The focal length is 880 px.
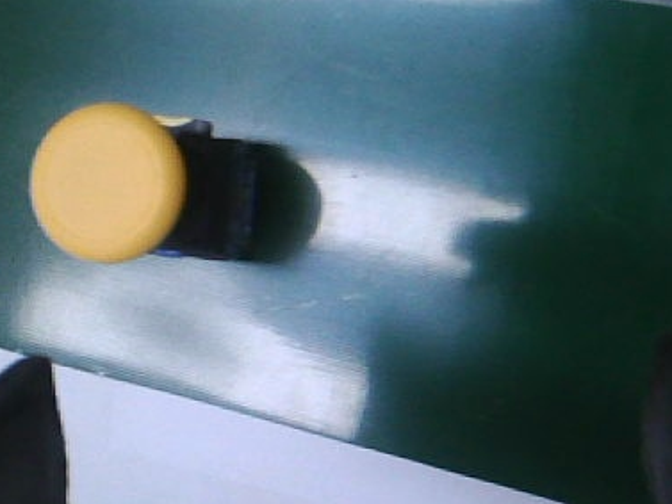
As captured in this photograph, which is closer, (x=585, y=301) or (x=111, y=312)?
(x=585, y=301)

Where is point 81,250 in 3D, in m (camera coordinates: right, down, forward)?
(-0.059, -0.001, 0.206)

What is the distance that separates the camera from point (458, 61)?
26.2cm

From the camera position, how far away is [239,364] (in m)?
0.279

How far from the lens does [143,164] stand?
7.94 inches

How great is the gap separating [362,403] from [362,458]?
0.260 ft

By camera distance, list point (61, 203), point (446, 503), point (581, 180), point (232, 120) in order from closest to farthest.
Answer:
1. point (61, 203)
2. point (581, 180)
3. point (232, 120)
4. point (446, 503)

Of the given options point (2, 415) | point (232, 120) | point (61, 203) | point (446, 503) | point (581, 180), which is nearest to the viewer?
point (2, 415)

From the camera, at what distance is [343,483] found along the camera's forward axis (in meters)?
0.344

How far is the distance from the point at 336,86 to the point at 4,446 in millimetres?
190

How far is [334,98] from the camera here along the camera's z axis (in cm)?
27.0

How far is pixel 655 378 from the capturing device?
0.113 metres

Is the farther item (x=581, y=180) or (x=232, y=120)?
(x=232, y=120)

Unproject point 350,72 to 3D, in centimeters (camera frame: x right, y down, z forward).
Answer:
(0.4, -5.6, 26.9)

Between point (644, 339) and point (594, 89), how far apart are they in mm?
73

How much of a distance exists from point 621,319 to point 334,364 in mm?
86

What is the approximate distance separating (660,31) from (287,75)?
11.2 cm

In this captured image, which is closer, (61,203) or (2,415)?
(2,415)

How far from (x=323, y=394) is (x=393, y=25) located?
115 mm

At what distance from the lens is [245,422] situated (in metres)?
0.352

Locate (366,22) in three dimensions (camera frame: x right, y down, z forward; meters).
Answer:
(0.009, -0.071, 0.268)

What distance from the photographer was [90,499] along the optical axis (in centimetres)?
36.5

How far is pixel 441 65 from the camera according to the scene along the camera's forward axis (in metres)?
0.264
